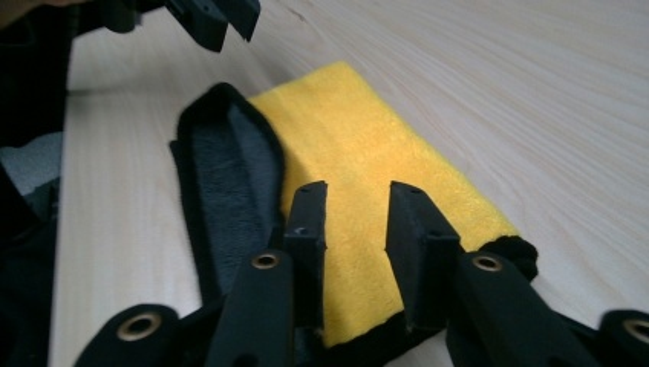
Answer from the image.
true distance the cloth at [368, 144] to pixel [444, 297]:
5.8 in.
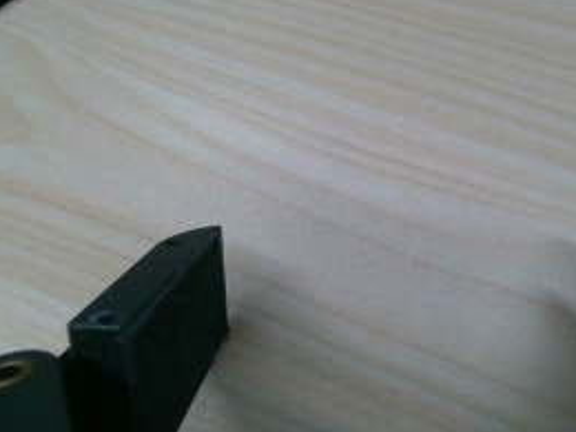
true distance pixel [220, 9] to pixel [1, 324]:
4.3 in.
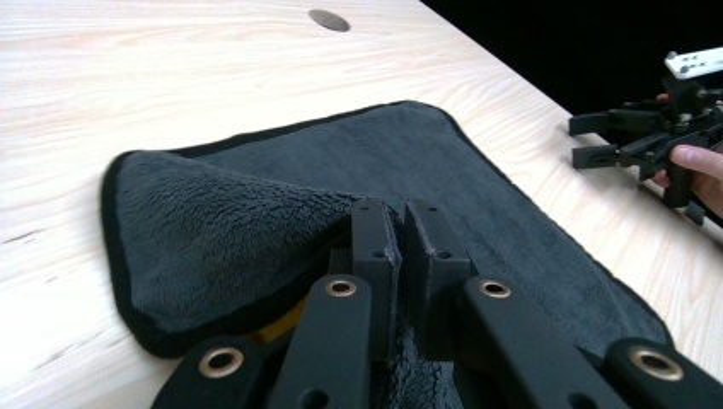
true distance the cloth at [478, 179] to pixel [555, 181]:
4.5 in.
